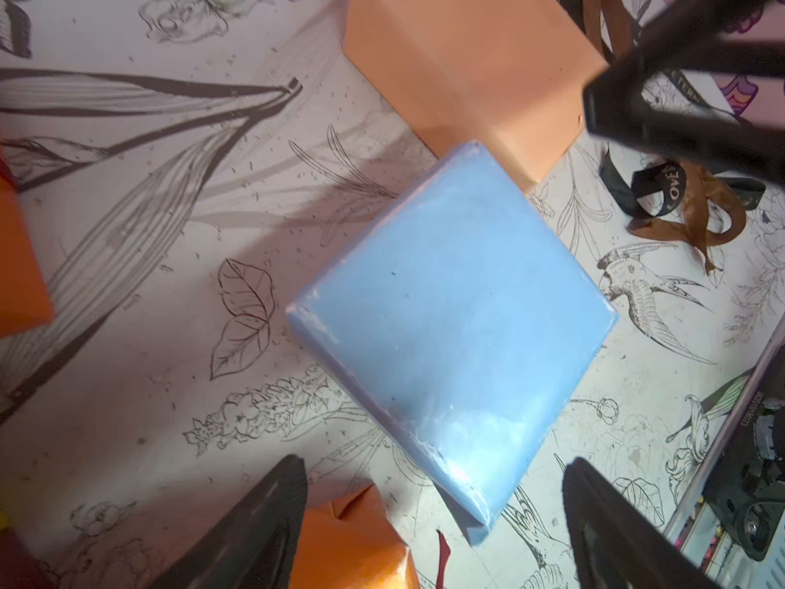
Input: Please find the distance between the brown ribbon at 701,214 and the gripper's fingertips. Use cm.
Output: 37.2
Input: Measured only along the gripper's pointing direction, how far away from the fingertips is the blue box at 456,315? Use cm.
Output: 7.3
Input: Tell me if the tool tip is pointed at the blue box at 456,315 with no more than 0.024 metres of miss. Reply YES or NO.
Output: YES
